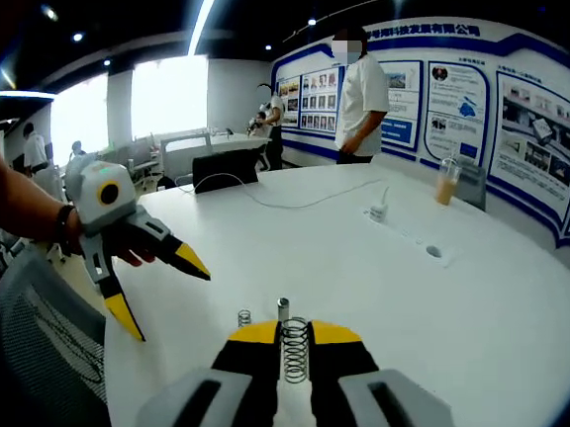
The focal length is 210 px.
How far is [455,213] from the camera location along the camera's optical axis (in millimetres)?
549

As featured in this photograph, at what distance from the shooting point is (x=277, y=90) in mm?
4169

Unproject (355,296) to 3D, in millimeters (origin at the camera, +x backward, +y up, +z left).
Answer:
(-268, -118, -100)

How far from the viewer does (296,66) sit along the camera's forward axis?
11.018ft

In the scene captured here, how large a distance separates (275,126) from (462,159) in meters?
2.150

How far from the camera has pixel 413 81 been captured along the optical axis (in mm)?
1617

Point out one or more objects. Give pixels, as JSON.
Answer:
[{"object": "coil spring", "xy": [294, 355]}]

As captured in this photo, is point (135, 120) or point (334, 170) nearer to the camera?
point (334, 170)

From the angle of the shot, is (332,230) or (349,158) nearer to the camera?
(332,230)

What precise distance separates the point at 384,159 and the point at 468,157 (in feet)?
3.641

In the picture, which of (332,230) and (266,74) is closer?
(332,230)

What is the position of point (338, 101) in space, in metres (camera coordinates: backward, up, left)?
(-2.736, 1.702, -0.787)

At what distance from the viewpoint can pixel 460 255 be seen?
1.115 feet

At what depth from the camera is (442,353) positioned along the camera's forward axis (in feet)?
0.517

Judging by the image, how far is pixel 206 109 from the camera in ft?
12.721

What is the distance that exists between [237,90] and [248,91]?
0.941ft

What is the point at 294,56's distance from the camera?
3.317 m

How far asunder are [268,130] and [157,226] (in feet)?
8.205
